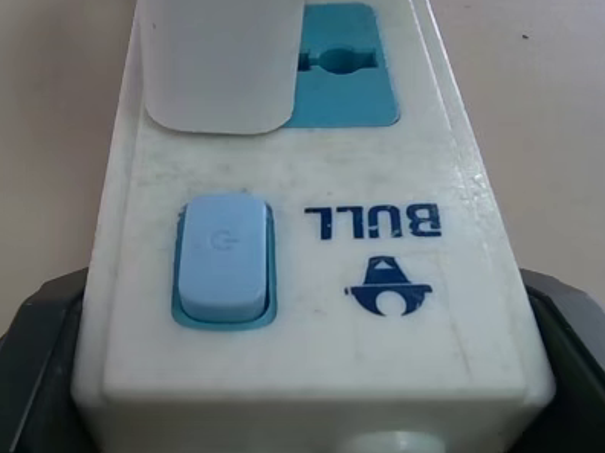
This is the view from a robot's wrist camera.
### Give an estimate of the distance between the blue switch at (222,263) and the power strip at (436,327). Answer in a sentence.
The straight-line distance between the blue switch at (222,263) and the power strip at (436,327) is 2.8cm.

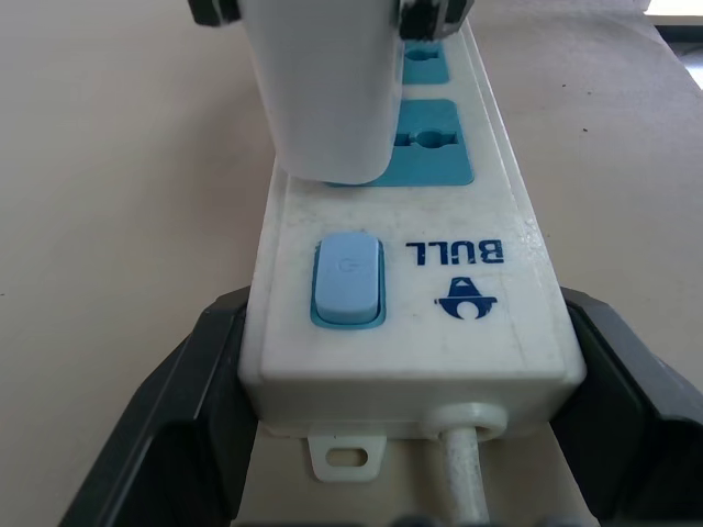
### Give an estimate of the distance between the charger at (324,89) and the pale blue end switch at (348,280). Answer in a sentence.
The straight-line distance between the charger at (324,89) and the pale blue end switch at (348,280) is 3.2cm.

